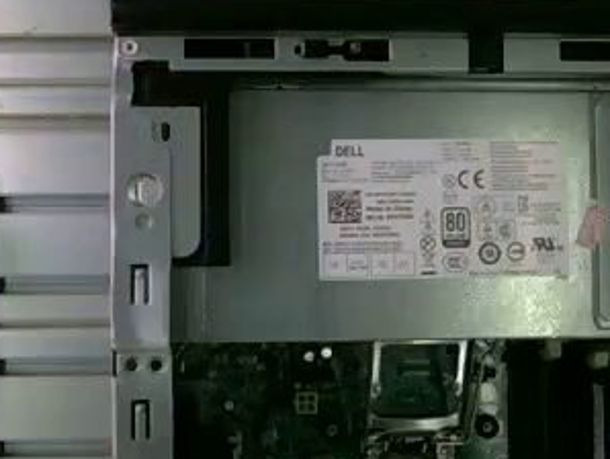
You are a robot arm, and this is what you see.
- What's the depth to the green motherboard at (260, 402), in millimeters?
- It's about 386 mm away.
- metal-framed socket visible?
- Yes.
